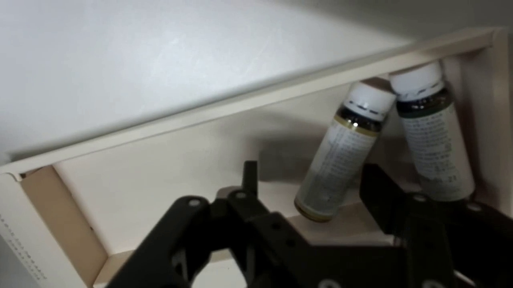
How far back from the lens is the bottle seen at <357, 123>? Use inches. Looks like 5.6 in.
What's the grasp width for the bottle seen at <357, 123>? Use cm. Somewhere near 2.3 cm.
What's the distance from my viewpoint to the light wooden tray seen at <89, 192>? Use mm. Estimated at 195 mm.
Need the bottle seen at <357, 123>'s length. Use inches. 3.3 in.
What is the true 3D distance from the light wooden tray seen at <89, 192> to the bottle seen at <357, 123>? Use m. Straight line: 0.173 m.
